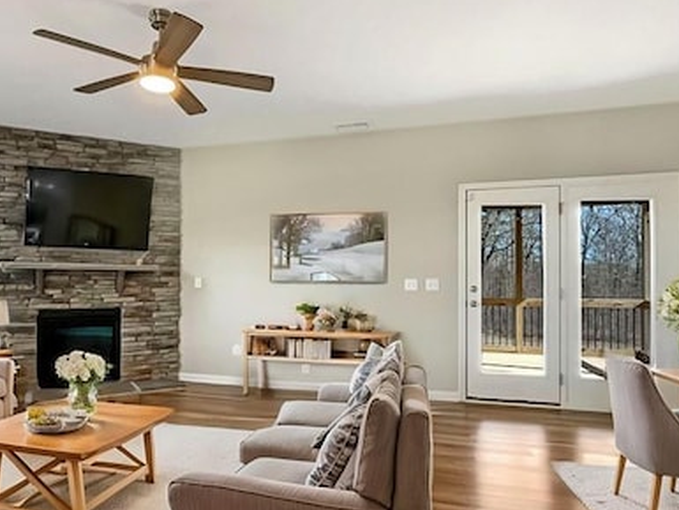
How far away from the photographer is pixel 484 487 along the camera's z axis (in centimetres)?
336

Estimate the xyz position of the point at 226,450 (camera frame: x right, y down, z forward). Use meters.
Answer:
(-0.84, 1.45, 3.80)

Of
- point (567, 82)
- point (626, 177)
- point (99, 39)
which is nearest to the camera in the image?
point (99, 39)

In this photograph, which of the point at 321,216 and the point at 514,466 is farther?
the point at 321,216

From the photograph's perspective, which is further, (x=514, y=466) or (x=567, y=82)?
(x=567, y=82)

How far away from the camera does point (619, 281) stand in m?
5.43

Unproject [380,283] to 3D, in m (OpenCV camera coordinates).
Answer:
(0.41, 0.32, 5.89)

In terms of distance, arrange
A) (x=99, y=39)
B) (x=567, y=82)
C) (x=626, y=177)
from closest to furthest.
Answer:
(x=99, y=39)
(x=567, y=82)
(x=626, y=177)

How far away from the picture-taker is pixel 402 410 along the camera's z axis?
182cm

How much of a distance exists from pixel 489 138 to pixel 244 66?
288 cm

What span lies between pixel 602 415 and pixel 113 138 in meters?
5.76

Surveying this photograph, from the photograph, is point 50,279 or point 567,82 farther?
point 50,279

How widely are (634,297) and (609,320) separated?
0.30 m

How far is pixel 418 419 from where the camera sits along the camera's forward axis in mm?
1693

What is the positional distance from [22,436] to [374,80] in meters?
3.50

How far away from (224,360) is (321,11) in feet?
13.9

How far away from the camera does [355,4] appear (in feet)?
10.1

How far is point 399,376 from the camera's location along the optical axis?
8.39ft

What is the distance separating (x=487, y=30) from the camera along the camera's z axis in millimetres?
3504

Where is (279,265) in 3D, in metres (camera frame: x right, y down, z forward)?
(-0.72, 0.13, 6.10)

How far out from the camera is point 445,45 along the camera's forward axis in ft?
12.1

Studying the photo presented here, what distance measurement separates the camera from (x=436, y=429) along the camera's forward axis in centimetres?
461

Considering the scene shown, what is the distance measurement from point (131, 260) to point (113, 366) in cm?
124
